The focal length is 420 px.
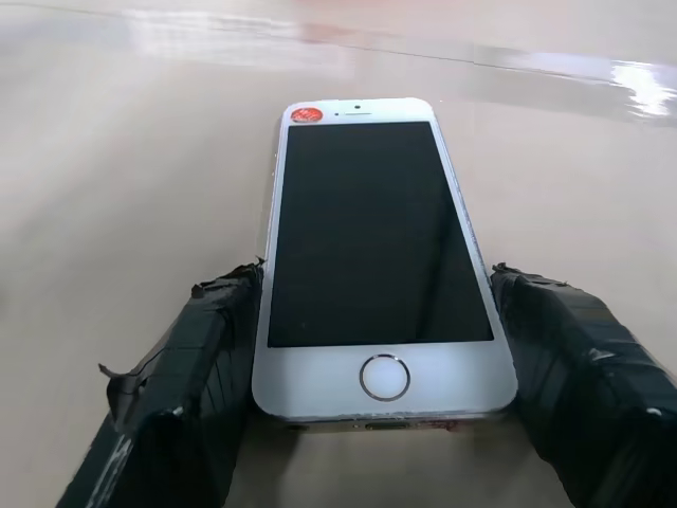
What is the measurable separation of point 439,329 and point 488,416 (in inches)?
0.74

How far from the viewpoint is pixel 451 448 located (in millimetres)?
83

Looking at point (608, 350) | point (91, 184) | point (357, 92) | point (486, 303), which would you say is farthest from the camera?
point (357, 92)

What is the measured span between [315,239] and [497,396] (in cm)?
5.5

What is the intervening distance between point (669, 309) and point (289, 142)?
0.376 feet

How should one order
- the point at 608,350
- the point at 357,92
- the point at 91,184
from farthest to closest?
the point at 357,92, the point at 91,184, the point at 608,350

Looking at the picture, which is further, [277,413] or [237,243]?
[237,243]

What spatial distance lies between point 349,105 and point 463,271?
8.3 centimetres

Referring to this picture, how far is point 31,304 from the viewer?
0.103 meters

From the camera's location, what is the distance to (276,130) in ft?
0.502

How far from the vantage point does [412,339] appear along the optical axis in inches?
3.41

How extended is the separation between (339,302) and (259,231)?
0.039m

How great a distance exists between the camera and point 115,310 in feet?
0.334

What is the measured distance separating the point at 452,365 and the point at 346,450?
0.027 m

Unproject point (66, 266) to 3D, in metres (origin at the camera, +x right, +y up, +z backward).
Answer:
(-0.072, -0.003, -0.111)

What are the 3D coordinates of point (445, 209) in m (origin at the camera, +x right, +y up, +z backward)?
(0.031, 0.012, -0.114)

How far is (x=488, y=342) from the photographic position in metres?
0.086

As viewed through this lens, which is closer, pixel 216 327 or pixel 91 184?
pixel 216 327

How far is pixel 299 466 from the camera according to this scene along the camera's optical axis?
0.080m

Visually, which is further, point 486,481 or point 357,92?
point 357,92

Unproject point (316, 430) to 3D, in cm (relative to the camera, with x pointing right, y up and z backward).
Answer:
(-0.3, -3.5, -8.3)

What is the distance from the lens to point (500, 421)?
8.5 cm

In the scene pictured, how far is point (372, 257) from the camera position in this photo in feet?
0.333
